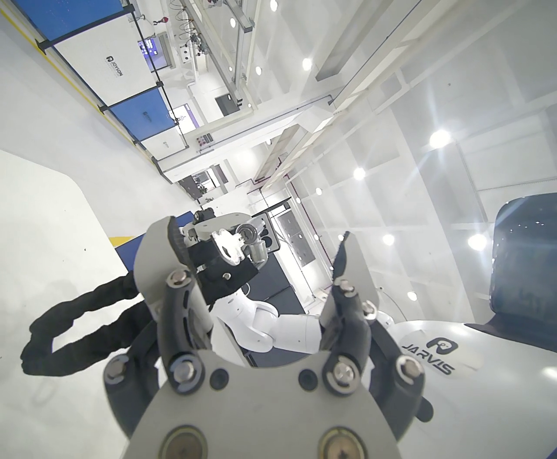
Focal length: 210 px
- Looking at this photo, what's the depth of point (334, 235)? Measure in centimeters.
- Looks like 697.7 cm.
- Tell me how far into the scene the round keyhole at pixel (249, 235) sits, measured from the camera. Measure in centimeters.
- 22.1 cm or so.
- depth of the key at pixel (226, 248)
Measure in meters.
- I'd say 0.196 m.
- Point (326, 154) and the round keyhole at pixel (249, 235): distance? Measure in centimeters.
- approx 635.8 cm
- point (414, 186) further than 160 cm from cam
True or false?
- True.
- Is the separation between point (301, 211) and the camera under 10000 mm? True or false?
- True.
